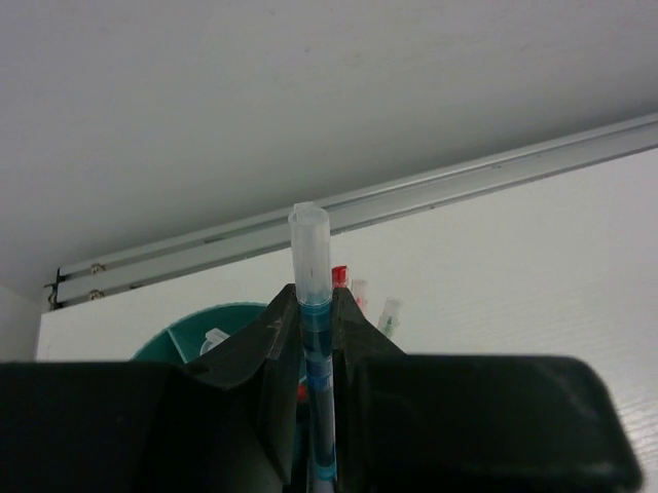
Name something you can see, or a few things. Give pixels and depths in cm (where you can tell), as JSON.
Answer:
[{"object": "blue pen", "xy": [309, 248]}, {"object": "metal rail", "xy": [411, 196], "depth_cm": 40.0}, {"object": "teal pot", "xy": [190, 333], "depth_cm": 24.0}]

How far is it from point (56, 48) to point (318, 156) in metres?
0.215

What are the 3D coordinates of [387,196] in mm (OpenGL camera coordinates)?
(56, 56, -405)

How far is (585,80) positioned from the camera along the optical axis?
389 millimetres

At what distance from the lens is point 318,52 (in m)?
0.300

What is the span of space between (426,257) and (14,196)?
35.4 cm

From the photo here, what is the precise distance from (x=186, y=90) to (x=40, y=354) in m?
0.250

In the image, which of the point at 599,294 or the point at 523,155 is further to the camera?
the point at 523,155

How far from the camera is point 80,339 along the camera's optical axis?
1.111 ft

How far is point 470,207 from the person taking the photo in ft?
1.198

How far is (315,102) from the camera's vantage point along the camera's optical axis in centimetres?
33.7

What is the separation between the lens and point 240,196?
0.405 meters

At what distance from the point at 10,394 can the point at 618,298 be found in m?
0.374

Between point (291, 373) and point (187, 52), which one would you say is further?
point (187, 52)

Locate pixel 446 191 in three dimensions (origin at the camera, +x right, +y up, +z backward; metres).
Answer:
(0.114, 0.060, -0.397)

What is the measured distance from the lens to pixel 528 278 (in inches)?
12.82

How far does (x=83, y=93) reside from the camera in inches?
11.03

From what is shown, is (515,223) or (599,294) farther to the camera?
(515,223)
